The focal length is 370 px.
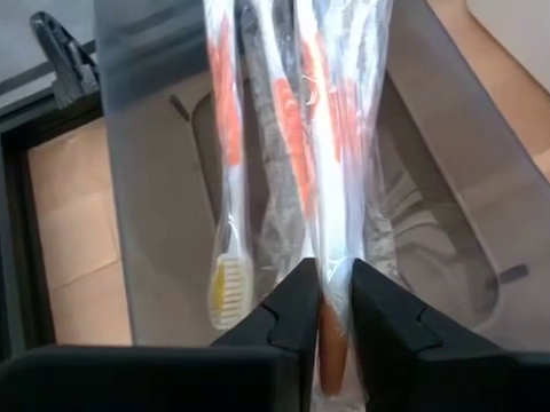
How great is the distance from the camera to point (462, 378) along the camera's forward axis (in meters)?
0.04

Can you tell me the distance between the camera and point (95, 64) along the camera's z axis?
254 millimetres

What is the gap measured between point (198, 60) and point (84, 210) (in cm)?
11.6

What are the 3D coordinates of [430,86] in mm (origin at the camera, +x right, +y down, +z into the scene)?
(90, -69, 210)

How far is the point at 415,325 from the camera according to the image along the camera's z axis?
6.5 centimetres

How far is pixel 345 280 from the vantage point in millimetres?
95

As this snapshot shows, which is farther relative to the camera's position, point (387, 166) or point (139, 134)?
point (139, 134)

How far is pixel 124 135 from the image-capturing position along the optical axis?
0.23 metres

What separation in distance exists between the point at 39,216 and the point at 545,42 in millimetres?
294

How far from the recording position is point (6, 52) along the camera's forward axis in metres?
1.59

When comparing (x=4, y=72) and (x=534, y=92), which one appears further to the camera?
(x=4, y=72)

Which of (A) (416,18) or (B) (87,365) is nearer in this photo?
(B) (87,365)

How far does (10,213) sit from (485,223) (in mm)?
250

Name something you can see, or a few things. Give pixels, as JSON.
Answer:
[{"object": "orange-handled wrapped toothbrush", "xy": [325, 172]}]

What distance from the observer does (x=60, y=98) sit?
22.6 cm

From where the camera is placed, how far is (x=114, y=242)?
21.0cm

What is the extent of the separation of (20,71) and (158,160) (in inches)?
66.96

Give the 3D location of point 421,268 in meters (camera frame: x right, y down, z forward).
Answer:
(0.070, 0.030, 0.172)
